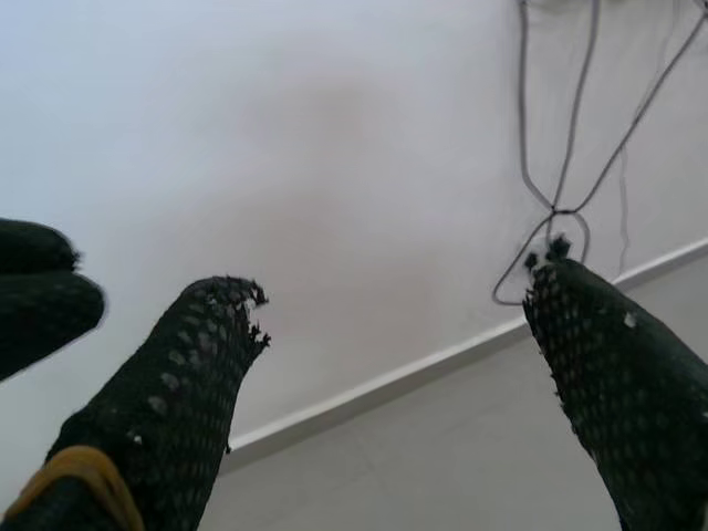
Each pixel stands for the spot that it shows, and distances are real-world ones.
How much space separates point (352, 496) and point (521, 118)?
0.789 m

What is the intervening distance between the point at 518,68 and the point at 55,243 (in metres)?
0.810

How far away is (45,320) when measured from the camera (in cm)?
13.2

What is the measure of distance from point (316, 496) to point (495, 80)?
0.823 meters

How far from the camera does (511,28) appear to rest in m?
0.725

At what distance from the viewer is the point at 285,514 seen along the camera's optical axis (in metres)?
0.829

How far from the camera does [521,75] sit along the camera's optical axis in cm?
80.0

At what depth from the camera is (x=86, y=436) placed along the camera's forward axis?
134mm

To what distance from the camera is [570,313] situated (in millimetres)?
90

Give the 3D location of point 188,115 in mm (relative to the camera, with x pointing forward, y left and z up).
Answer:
(550, 203, 176)

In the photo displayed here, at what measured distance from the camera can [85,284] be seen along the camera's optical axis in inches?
5.79

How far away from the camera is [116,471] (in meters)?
0.129

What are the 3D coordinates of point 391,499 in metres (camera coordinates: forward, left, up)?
(0.861, -0.069, -0.459)

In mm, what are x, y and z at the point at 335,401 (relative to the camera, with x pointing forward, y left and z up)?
(977, 42, -306)

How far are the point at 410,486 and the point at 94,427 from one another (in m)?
0.865

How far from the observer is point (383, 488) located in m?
0.876
